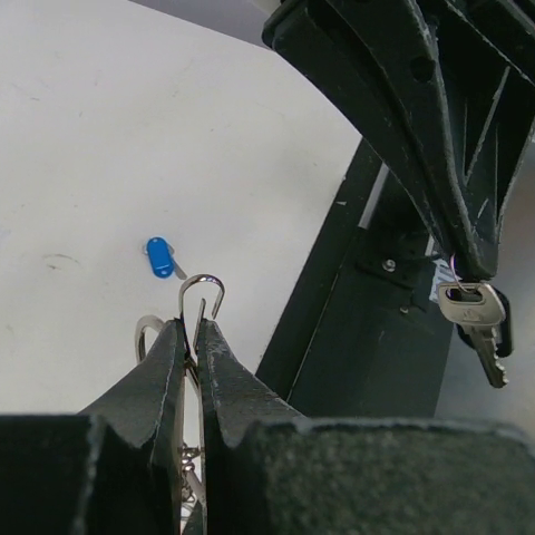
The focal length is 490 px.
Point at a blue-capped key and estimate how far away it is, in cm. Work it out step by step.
Position in the image: (157, 245)
Edges: (154, 238), (168, 277)
Apparent size = √((168 − 154)² + (277 − 238)²) = 41 px
Physical size ≈ 4.6 cm
Distance from the camera = focal length × physical size ÷ apparent size = 490 × 4.6 ÷ 41 = 55.0 cm
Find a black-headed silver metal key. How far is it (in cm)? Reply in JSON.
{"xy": [468, 300], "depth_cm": 18.8}
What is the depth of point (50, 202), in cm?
54.9
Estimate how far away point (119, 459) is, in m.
0.04
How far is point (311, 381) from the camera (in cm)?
46.1
